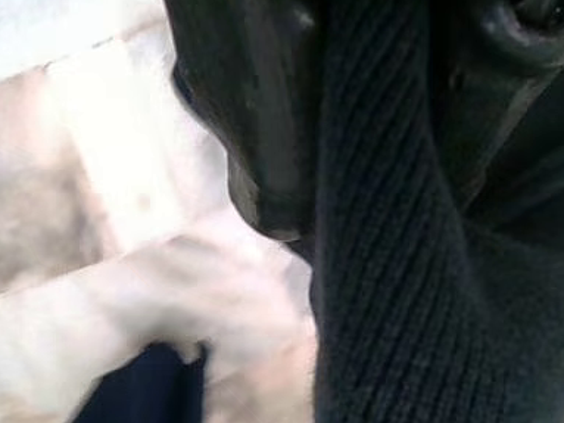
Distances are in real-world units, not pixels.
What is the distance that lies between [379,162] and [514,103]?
20 millimetres

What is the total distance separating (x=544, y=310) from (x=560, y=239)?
0.027 metres

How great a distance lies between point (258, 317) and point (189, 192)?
0.264 meters

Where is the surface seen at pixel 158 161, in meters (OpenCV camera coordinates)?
(-0.176, -0.070, 0.866)

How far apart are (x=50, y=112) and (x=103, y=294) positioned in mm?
311

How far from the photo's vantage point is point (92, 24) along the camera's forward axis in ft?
2.537

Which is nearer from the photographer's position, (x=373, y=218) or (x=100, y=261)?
(x=373, y=218)

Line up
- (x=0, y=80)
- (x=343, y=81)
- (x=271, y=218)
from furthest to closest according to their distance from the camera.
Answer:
(x=0, y=80) > (x=271, y=218) > (x=343, y=81)

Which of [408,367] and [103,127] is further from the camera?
[103,127]

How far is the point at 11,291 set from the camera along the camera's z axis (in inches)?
38.66

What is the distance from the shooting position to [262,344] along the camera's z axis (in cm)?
104.9

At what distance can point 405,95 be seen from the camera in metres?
0.056

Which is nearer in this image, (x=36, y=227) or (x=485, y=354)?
(x=485, y=354)

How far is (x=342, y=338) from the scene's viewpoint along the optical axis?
59mm

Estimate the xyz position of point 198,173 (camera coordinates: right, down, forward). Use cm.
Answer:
(-12.1, -5.4, 87.6)

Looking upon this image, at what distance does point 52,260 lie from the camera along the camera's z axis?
94.9 cm

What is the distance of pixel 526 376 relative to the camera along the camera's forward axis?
0.065 meters

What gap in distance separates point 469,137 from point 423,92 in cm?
1.5

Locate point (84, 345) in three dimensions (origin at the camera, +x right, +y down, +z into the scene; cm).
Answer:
(-35.0, 23.9, 104.6)

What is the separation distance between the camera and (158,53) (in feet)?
2.599

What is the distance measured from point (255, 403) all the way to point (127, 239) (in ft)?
1.422

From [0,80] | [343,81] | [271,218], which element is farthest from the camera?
[0,80]

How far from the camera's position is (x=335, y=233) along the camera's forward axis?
0.197ft
